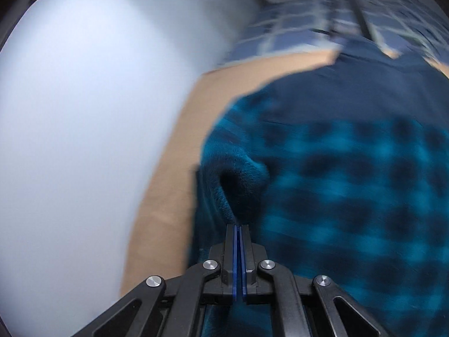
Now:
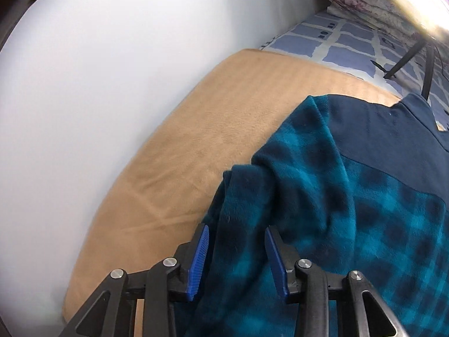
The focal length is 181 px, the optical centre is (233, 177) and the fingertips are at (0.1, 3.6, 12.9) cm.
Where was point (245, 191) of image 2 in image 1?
[204, 186]
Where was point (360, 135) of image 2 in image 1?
[304, 101]
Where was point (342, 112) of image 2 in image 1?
[280, 90]
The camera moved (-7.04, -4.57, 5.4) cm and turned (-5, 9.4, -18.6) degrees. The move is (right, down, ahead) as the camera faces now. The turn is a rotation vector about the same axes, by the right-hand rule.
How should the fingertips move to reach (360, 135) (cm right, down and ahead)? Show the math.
Match in image 1: (304, 101)
Lens distortion: too large to triangulate
Estimated depth ~ 19.8 cm
Right of the camera ~ 17.5 cm
Down from the camera ~ -5.7 cm
From the fingertips = (right, down, depth) - fingertips = (17.5, -5.7, 19.8) - (0.1, 3.6, 12.9) = (17.4, -9.3, 6.9) cm
Between the fingers? no
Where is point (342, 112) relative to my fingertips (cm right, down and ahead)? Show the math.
Match in image 1: (280, 90)
Lens distortion: too large to triangulate
Estimated depth ~ 21.8 cm
Right of the camera ~ 16.0 cm
Down from the camera ~ -9.7 cm
From the fingertips = (right, down, depth) - fingertips = (16.0, -9.7, 21.8) - (0.1, 3.6, 12.9) = (15.9, -13.3, 8.9) cm
Between the fingers? no
